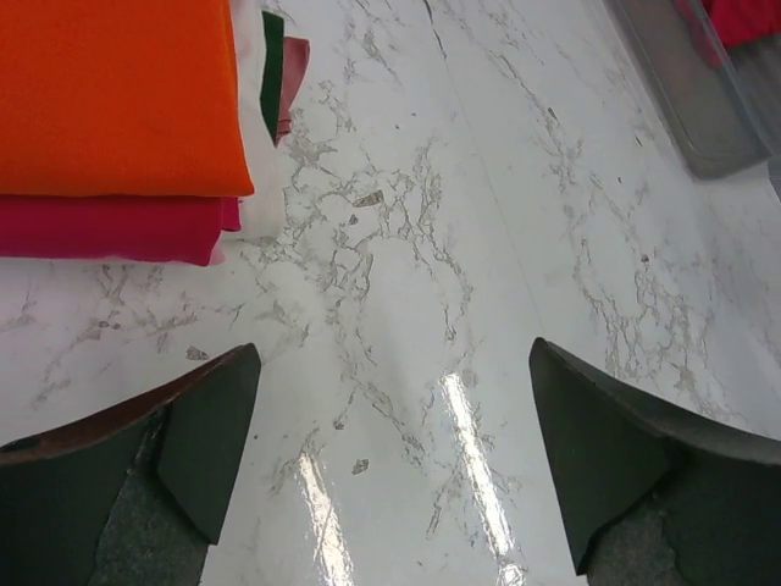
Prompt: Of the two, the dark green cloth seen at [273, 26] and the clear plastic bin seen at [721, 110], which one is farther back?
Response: the clear plastic bin

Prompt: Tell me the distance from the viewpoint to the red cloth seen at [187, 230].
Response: 6.8 inches

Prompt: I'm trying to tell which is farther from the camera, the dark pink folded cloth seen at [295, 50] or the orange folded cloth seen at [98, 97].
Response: the dark pink folded cloth

